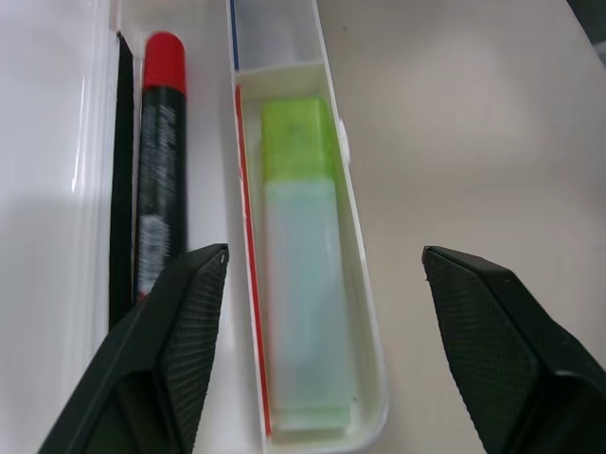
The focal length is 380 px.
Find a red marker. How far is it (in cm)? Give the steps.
Location: (158, 181)
Endpoints: (138, 164), (186, 164)
Apparent span = 186 - 138 = 48 px
Real span ~ 1.6 cm
Distance from the camera = focal length * real span / apparent span = 380 * 1.6 / 48 = 12.7 cm
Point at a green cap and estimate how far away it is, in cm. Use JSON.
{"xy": [299, 142], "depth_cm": 13.2}
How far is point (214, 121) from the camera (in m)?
0.155
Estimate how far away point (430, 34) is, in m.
0.170
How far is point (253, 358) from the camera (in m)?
0.126
